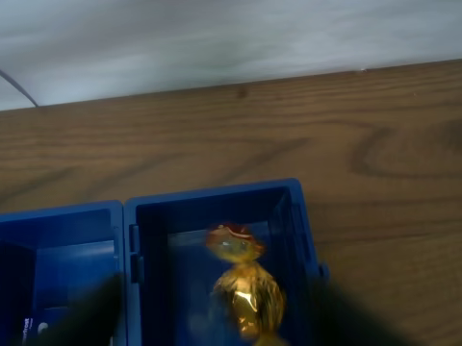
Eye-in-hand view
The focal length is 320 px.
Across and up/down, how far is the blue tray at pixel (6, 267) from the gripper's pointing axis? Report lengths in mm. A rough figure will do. 141 mm to the left / 76 mm down
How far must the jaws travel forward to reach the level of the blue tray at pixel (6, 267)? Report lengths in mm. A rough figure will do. 75 mm
